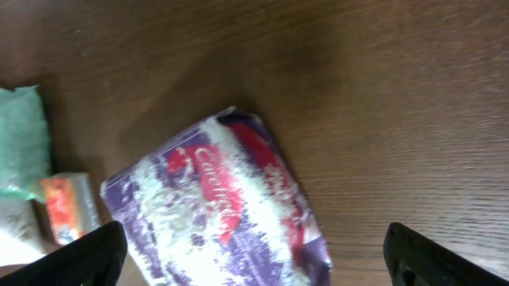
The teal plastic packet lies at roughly two hundred fifty-five millimetres from the camera.
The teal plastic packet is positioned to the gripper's left.
